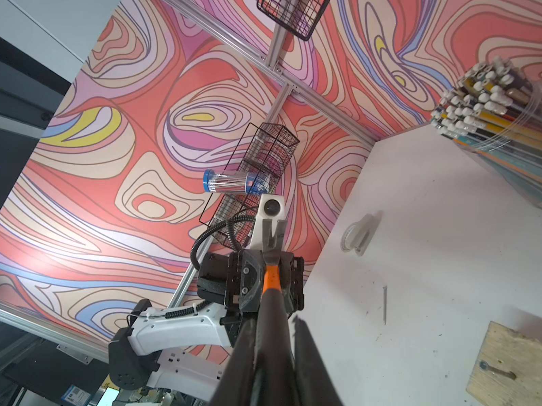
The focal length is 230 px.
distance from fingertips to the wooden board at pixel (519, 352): 29.3 cm.
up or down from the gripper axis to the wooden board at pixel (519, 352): Down.
